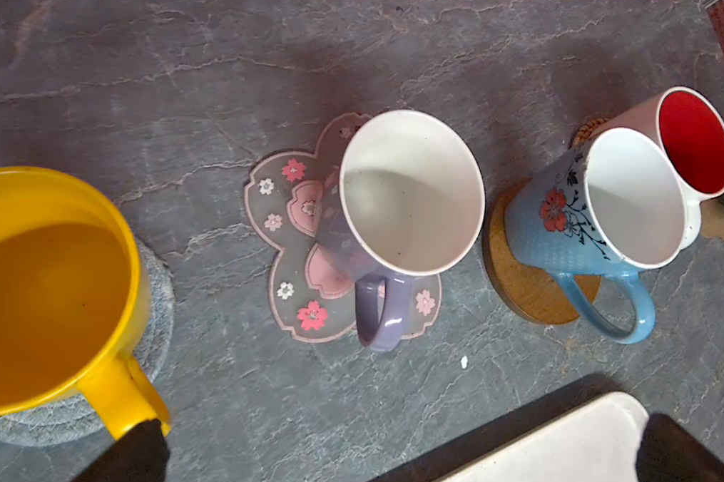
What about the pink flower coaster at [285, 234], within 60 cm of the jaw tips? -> Yes.
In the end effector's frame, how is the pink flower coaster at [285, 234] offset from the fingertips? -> Left 7.6 cm, then down 9.0 cm, then forward 20.2 cm.
